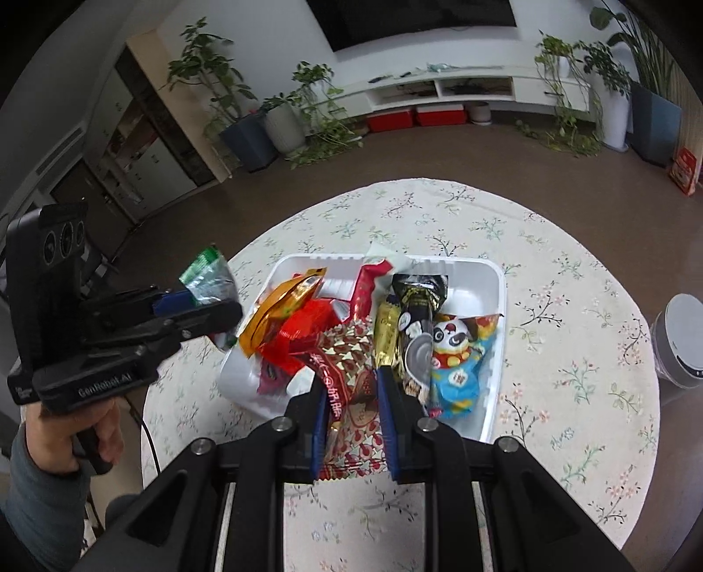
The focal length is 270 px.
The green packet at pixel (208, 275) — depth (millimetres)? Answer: 144 mm
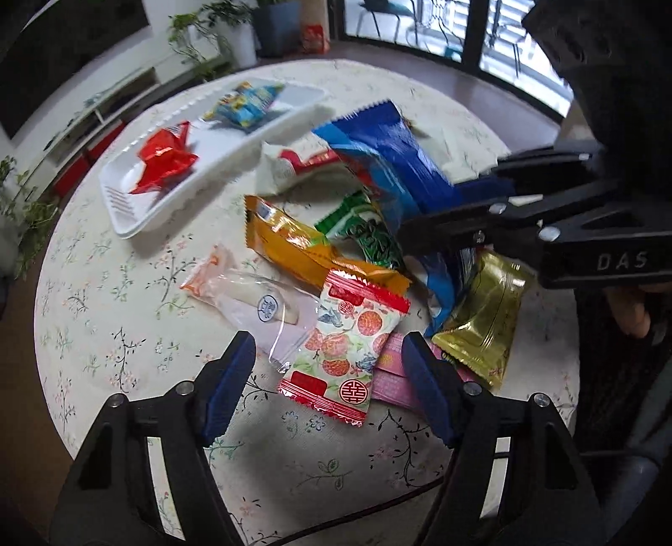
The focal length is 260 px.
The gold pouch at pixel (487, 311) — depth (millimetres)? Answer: 128 mm
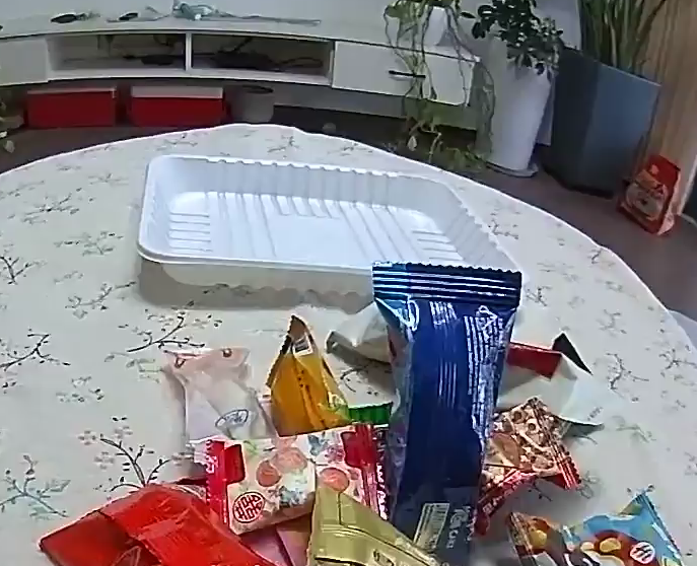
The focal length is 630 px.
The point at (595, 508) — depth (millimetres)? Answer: 321 mm
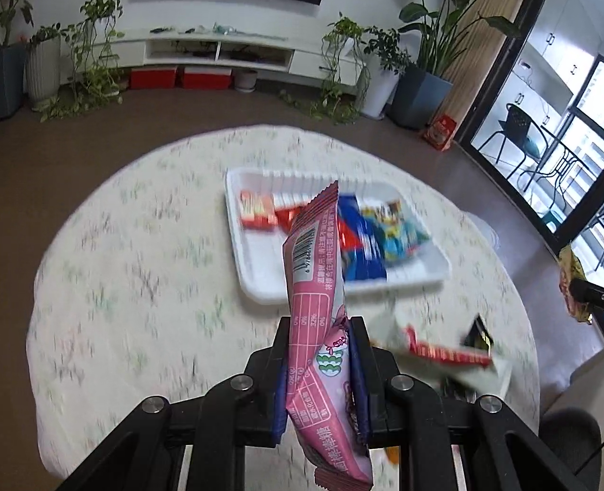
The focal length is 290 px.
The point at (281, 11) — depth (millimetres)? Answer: 1620 mm
